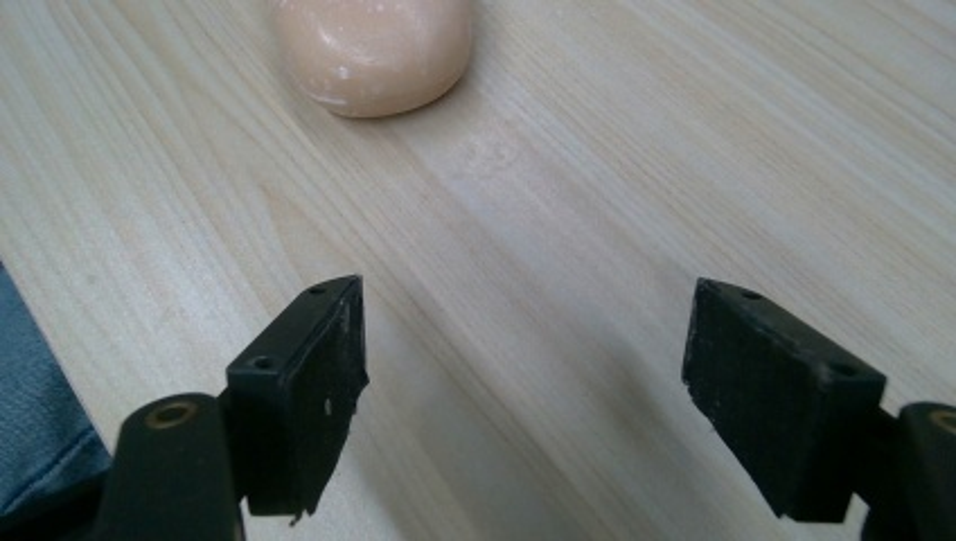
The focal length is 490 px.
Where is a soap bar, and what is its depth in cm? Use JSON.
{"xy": [377, 50], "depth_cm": 12.5}
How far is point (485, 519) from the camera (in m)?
0.11
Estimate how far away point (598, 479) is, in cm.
11.5
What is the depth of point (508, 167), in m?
0.14
